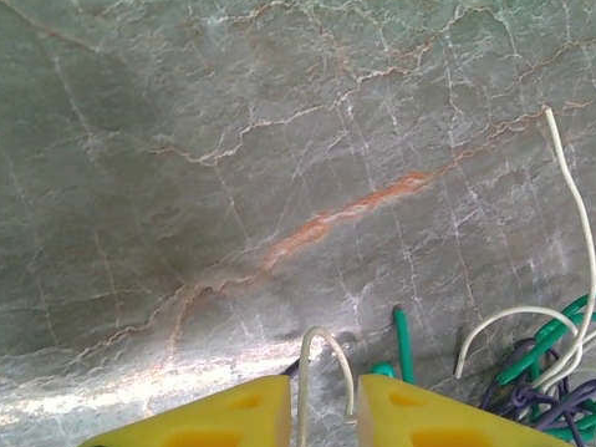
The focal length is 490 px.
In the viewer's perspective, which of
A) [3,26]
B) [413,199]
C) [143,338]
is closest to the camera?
[3,26]

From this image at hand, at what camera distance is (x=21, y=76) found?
102 mm

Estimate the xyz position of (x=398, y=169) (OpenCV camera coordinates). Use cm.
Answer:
(2.9, -1.5, 13.7)

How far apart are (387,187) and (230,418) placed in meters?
0.08

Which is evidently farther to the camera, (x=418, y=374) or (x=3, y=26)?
(x=418, y=374)

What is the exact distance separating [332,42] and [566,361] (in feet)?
0.44

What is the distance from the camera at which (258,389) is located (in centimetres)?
8.4

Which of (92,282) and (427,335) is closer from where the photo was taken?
(92,282)

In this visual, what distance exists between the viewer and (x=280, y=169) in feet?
0.41

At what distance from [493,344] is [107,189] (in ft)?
0.42

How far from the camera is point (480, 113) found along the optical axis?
0.14m

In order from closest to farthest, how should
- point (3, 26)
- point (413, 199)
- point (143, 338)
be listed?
point (3, 26), point (143, 338), point (413, 199)

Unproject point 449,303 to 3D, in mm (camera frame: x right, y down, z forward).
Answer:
(48, 25, 152)

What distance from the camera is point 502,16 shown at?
0.464 ft

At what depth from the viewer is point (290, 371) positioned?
0.446ft

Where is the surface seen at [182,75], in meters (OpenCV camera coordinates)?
(-0.026, -0.034, 0.113)

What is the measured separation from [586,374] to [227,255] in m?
0.15

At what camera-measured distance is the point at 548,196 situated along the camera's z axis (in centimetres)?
16.0

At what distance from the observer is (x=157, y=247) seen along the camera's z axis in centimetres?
11.7

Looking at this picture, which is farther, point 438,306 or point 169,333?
point 438,306

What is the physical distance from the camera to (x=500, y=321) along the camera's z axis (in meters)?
0.16

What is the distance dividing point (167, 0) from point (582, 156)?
0.459ft

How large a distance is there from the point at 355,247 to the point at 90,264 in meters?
0.07
